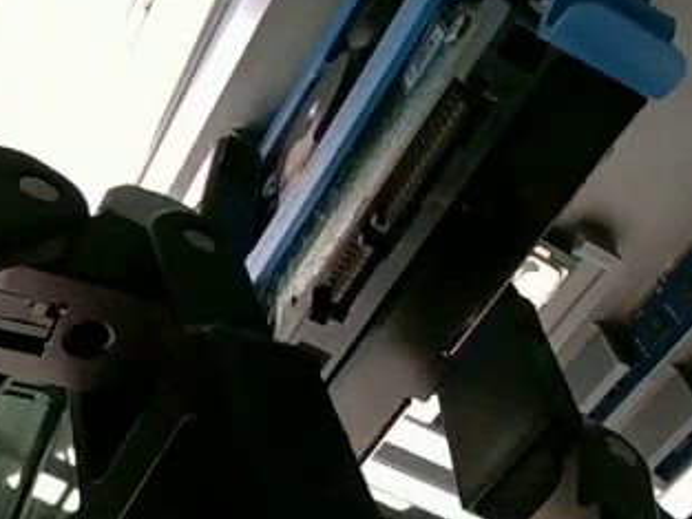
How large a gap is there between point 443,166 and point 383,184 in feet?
0.033

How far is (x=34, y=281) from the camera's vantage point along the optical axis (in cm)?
9.6

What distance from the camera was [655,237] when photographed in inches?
11.46

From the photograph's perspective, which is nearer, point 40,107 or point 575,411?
point 575,411

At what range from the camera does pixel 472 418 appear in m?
0.140

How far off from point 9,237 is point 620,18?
7.3 centimetres

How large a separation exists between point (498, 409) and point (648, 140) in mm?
169

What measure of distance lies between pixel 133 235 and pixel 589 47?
6.0 cm

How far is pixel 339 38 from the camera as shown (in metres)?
0.223

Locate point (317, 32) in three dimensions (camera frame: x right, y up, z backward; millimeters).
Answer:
(-9, 66, -258)

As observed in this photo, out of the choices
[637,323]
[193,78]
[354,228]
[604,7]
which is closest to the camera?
[604,7]

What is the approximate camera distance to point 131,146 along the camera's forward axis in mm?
277

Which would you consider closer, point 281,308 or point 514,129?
point 514,129

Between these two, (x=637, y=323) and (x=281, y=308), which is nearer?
(x=281, y=308)

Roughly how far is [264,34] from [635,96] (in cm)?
16.5

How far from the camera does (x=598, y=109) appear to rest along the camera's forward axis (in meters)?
0.115

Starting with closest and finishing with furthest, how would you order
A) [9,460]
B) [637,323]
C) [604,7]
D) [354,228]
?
[604,7] < [354,228] < [637,323] < [9,460]

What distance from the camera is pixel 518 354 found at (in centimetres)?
13.7

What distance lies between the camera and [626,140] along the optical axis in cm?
27.6

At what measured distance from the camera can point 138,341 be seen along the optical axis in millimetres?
103

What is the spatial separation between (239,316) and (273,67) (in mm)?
170

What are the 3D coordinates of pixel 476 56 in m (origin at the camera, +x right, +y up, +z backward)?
(0.016, 0.026, -0.113)

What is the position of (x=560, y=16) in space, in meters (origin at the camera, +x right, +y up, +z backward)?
(0.024, 0.027, -0.103)
